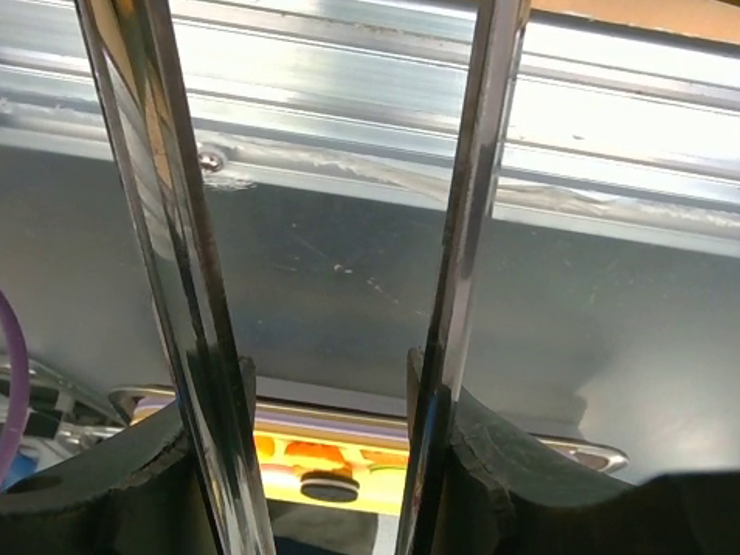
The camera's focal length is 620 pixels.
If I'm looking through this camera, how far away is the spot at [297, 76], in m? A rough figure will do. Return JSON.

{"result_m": 0.19}

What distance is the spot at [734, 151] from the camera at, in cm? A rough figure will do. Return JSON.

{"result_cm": 21}

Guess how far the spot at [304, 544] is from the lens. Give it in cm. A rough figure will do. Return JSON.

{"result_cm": 90}

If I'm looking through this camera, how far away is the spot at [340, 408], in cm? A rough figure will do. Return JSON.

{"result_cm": 42}

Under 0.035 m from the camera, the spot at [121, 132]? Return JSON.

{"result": false}

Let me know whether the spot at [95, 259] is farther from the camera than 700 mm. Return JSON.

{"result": false}

